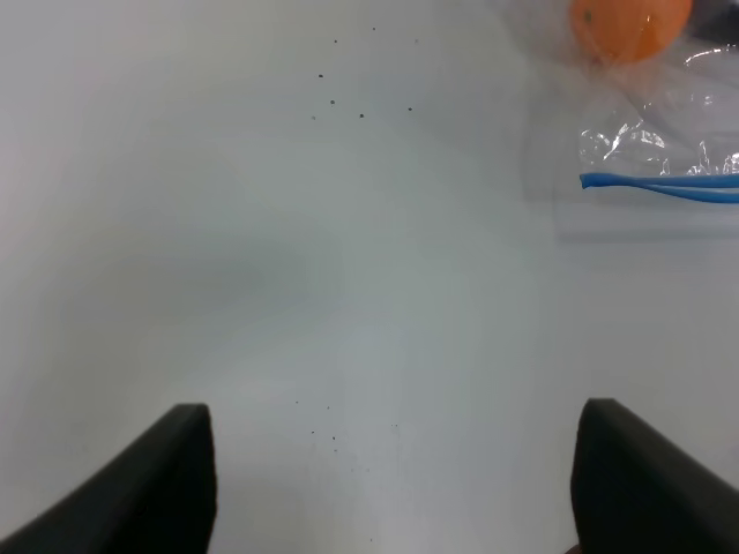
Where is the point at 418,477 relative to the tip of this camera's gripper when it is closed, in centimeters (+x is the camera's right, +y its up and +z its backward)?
(1.9, -7.2, -24.2)

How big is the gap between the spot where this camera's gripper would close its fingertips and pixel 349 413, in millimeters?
261

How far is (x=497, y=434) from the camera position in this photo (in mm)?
379

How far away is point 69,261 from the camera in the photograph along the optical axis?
39.9 centimetres

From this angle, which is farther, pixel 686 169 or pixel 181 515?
pixel 686 169

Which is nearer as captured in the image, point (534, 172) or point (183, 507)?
point (183, 507)

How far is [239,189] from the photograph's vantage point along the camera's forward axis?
42.4cm

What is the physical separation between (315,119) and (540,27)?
0.565ft

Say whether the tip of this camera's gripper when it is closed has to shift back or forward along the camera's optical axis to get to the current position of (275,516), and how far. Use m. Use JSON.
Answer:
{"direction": "forward", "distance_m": 0.230}

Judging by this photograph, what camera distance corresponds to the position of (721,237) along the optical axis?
444 mm

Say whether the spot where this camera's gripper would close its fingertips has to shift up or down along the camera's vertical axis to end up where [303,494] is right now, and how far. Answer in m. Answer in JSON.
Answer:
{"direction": "down", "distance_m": 0.079}

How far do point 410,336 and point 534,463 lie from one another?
0.313 ft

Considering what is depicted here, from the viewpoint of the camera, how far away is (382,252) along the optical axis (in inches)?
16.53

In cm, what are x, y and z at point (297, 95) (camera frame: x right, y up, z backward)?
(-5.0, 11.9, -44.9)

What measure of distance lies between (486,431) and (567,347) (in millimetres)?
71

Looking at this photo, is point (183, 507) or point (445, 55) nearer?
point (183, 507)

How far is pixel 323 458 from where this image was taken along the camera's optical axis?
36.9 centimetres

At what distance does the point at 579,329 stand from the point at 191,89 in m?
0.280

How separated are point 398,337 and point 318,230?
0.082 m

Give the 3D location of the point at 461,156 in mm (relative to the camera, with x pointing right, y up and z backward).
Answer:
(55, 80, -447)

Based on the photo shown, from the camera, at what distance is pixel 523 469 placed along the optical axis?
0.371 metres

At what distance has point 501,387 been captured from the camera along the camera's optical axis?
1.288 feet

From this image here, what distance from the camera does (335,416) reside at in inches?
14.95

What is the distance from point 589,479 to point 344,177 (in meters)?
0.337

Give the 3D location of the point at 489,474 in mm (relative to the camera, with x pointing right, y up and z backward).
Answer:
(59, -101, -369)
